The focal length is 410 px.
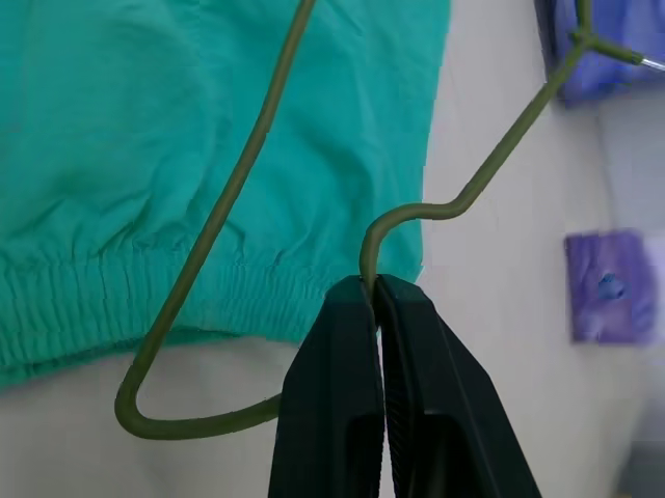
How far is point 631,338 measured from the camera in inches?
16.60

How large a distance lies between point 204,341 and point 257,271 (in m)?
0.03

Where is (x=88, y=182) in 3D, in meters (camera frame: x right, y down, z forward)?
(-0.067, -0.019, 0.114)

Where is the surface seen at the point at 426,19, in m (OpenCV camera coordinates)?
(0.068, -0.158, 0.278)

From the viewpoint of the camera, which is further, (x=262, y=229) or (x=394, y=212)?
(x=262, y=229)

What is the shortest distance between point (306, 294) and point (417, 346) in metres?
0.10

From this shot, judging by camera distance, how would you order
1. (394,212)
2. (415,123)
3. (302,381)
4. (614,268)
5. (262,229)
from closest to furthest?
(302,381) → (394,212) → (262,229) → (415,123) → (614,268)

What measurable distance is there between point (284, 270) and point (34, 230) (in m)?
0.08

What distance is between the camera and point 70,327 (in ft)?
0.36

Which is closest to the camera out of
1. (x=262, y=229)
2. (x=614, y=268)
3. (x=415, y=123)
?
(x=262, y=229)

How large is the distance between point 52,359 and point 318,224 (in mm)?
108

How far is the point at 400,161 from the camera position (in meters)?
0.24

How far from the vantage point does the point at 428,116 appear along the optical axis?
270 millimetres

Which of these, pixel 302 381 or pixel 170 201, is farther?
pixel 170 201

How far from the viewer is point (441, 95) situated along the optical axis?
29.9 cm

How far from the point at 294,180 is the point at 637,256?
1.349 feet

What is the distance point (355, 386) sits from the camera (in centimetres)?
6.2

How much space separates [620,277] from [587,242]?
4.8 cm

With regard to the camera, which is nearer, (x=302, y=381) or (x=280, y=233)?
(x=302, y=381)

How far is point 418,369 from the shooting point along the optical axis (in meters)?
0.07

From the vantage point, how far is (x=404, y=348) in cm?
7.0

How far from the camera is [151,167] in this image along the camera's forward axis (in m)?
0.13

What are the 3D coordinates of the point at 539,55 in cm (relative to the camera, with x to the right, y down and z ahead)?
(24.3, -22.1, 46.3)
